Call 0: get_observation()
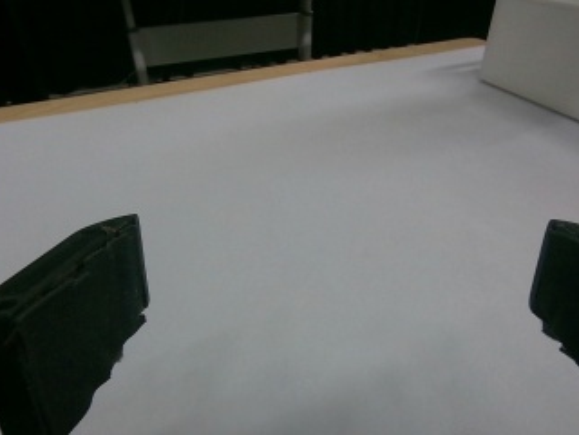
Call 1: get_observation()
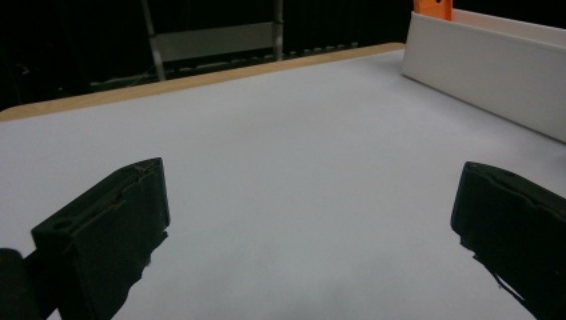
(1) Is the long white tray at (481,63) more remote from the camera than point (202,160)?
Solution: Yep
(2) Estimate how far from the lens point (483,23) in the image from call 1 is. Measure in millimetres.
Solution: The camera is 431 millimetres from point (483,23) in the image from call 1.
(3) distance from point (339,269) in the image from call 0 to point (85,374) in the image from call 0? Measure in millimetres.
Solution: Somewhere around 161 millimetres.
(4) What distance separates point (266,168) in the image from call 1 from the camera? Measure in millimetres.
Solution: Looks like 277 millimetres.
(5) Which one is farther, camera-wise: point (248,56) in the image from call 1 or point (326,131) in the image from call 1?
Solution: Point (248,56) in the image from call 1, by depth.
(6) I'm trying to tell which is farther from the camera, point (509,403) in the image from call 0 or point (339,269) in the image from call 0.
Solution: Point (339,269) in the image from call 0 is further.
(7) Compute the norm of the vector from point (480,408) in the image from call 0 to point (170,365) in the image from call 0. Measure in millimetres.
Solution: I get 131 millimetres.
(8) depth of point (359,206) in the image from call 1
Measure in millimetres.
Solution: I'd estimate 242 millimetres.
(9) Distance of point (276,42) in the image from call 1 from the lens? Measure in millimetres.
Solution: 1845 millimetres or so.
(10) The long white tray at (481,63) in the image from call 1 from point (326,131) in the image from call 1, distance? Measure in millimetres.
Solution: About 225 millimetres apart.
